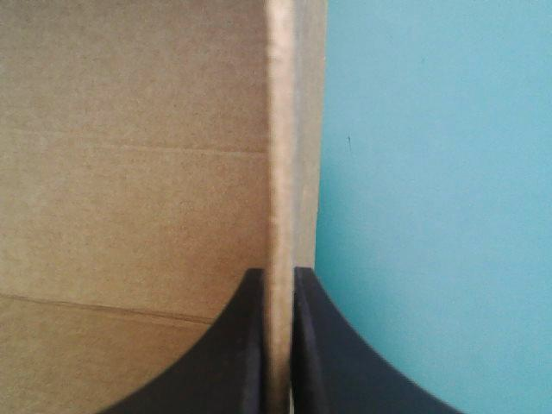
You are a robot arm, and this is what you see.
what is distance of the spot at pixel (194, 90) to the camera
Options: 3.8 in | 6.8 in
6.8 in
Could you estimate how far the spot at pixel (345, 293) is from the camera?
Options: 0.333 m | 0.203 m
0.333 m
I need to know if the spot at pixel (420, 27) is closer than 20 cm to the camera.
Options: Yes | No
No
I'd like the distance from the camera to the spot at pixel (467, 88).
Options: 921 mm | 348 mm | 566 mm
348 mm
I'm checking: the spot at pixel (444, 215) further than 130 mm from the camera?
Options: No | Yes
Yes
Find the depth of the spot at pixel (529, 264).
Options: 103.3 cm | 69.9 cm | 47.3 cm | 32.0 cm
32.0 cm
